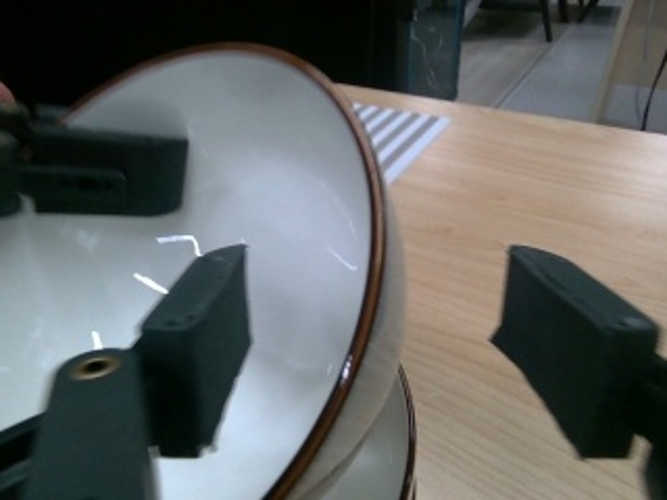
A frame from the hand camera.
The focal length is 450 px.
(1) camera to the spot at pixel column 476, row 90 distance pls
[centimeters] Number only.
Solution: 231.2
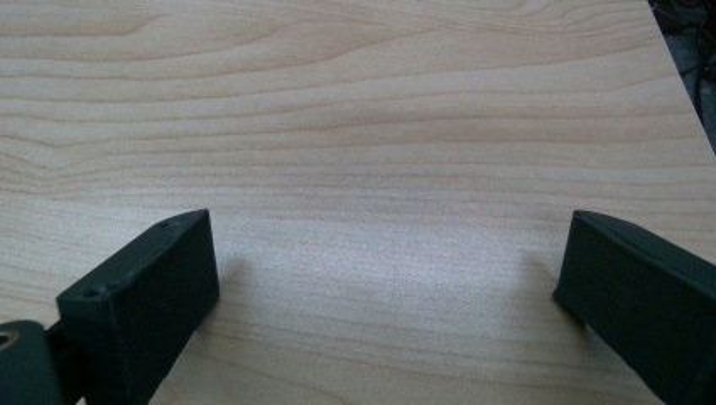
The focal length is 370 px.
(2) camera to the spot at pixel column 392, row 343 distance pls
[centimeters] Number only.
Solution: 9.3
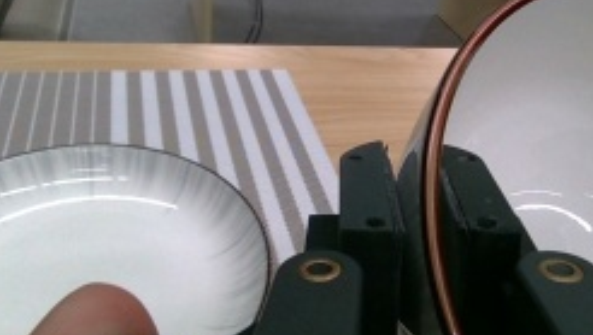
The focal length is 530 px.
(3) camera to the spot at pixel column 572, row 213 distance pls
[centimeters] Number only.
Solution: 13.4
